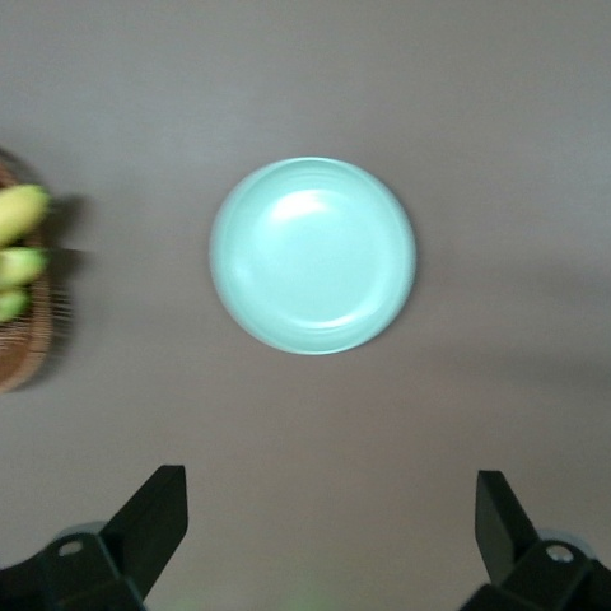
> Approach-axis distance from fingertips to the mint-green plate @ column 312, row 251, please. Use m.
0.364m
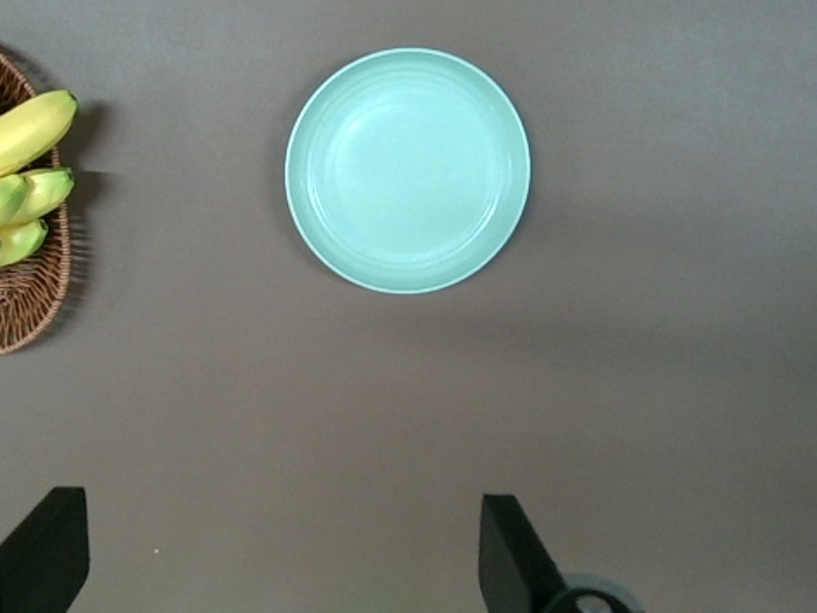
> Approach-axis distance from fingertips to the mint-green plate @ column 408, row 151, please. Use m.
0.413m
